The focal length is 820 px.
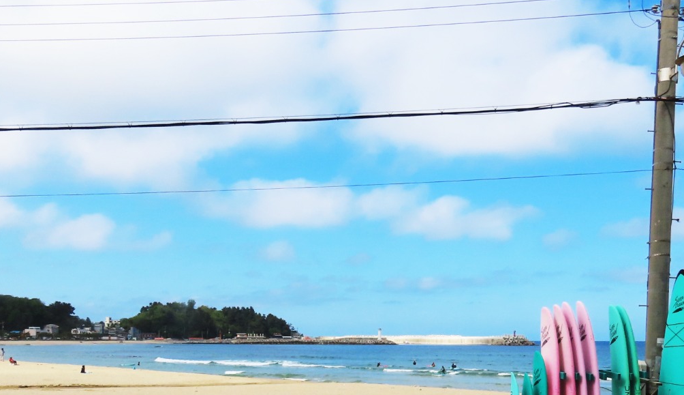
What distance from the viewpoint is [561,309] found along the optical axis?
7.31 meters

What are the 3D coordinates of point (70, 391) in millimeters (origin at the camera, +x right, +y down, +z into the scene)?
(-10313, 7399, 31480)

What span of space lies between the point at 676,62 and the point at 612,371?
3561 millimetres

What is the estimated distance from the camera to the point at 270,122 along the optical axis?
394 inches

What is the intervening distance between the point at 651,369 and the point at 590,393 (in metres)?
1.53

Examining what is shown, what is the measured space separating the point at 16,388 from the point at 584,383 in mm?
30165

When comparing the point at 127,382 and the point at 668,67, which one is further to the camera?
the point at 127,382

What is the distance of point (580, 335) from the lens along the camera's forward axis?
7.20 m

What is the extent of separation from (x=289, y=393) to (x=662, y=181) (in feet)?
86.1

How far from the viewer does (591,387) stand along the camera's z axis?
279 inches

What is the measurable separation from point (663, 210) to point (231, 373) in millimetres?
50586

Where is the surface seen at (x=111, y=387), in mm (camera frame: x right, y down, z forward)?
(-9807, 8111, 35188)

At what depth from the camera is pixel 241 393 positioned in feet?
105

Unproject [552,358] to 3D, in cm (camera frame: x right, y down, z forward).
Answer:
(189, 144, 723)

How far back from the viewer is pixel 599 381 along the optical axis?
720cm

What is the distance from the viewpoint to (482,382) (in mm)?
53202

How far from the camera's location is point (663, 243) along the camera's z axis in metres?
8.53

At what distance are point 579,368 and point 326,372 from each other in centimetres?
5920

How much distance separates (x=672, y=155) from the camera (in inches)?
342
